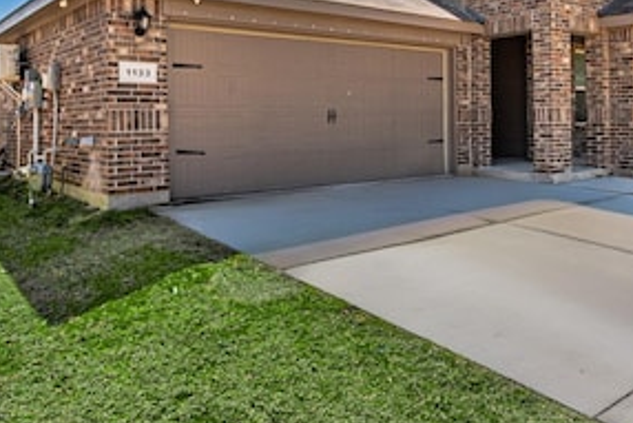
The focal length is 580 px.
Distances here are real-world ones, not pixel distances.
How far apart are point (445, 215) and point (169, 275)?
317 centimetres

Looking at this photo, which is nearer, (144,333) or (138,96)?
(144,333)

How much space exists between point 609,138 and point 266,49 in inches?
243

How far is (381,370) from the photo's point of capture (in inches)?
124

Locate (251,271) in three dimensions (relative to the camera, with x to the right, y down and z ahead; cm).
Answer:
(-47, 44, 477)

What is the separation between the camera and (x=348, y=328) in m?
3.65

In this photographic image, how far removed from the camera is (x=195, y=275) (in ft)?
15.6

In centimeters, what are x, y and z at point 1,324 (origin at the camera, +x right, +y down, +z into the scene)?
(-203, 70, 440)

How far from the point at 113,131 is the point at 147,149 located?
434mm

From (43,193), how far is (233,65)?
3313 mm

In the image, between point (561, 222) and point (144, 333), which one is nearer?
point (144, 333)

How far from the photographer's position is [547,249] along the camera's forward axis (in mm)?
5084

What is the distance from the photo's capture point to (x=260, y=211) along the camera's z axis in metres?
7.14

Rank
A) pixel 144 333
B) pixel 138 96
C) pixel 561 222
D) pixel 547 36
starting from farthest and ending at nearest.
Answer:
pixel 547 36 > pixel 138 96 > pixel 561 222 > pixel 144 333

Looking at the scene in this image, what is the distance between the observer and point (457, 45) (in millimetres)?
9757

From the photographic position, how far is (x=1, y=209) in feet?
28.4

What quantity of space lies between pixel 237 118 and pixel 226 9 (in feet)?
4.73

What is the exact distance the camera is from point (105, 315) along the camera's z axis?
13.9 feet

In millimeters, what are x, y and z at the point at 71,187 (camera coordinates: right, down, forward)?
(-3246, -403, 8660)

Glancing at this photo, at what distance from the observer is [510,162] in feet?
35.9

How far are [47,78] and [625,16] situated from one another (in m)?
8.95

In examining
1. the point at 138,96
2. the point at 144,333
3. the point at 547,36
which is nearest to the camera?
the point at 144,333

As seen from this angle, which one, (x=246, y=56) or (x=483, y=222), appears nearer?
(x=483, y=222)
